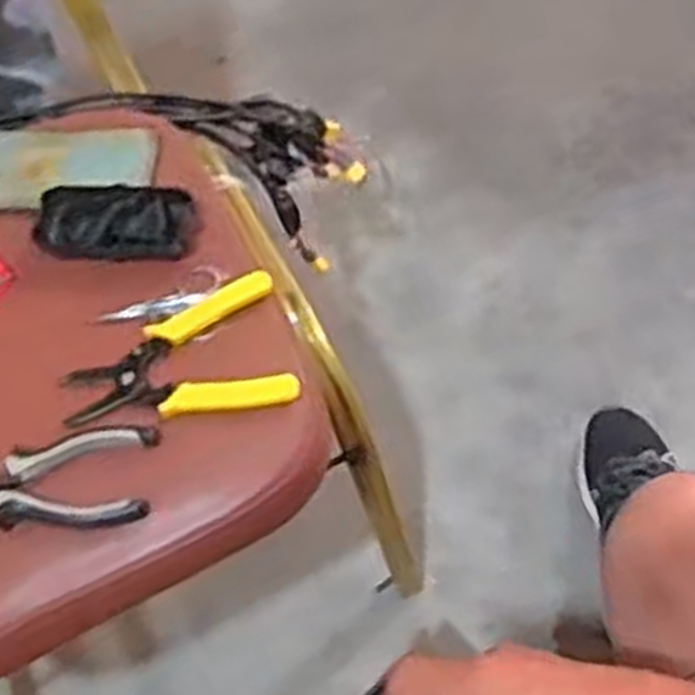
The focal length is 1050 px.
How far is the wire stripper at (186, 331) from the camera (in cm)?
69.0
